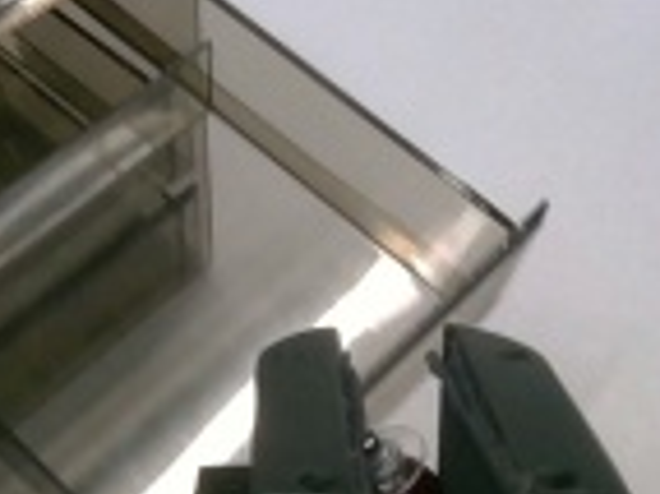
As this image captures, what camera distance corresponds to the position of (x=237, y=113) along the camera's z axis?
188 mm

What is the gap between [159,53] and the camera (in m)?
0.192

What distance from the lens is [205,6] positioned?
0.571 feet

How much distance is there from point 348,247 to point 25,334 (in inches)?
3.66

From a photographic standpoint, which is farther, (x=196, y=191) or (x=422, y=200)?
(x=196, y=191)

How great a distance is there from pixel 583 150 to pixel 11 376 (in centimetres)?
17.2

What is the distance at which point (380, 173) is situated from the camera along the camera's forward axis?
0.166 m

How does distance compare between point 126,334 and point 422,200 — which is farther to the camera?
point 126,334

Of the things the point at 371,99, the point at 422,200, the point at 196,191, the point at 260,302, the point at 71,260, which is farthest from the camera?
the point at 371,99

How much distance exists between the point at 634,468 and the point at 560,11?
0.508 ft

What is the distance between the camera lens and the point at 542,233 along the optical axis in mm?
275

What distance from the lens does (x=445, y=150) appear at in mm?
289

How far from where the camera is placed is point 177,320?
0.249 meters

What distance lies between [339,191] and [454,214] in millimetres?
27

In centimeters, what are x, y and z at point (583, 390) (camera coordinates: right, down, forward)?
(6.2, 3.6, 24.8)

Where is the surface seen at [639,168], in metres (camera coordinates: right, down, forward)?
(0.087, -0.022, 0.292)

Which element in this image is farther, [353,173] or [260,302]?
[260,302]

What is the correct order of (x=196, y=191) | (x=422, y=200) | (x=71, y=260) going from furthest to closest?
(x=196, y=191) > (x=71, y=260) > (x=422, y=200)

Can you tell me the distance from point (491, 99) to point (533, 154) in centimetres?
2.3

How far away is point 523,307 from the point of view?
0.261m

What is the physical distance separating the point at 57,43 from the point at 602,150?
0.157m

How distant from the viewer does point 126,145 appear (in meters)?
0.181

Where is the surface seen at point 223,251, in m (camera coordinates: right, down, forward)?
(-0.028, 0.002, 0.262)
